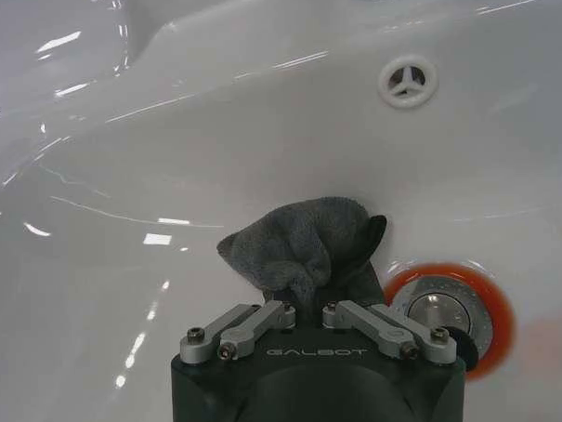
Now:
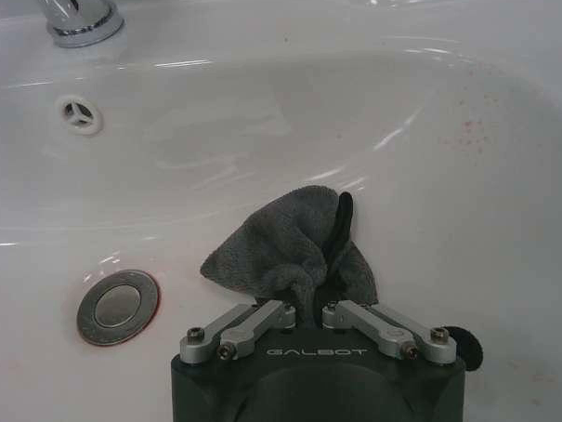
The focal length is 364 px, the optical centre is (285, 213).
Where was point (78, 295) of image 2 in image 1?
hidden
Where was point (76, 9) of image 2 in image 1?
out of view
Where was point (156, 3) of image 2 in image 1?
out of view
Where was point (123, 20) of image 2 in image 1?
out of view
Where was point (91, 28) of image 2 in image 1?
out of view
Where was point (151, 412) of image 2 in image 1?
out of view
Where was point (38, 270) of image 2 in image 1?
hidden
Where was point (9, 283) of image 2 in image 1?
hidden
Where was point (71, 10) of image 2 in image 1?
out of view
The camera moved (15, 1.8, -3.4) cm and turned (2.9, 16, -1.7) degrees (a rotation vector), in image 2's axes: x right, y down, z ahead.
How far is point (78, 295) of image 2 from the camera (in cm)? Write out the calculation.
In image 1: hidden, so can't triangulate
Depth by eye ≈ 27.1 cm
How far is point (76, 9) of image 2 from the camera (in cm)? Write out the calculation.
In image 1: out of view, so can't triangulate
Depth by eye ≈ 23.1 cm
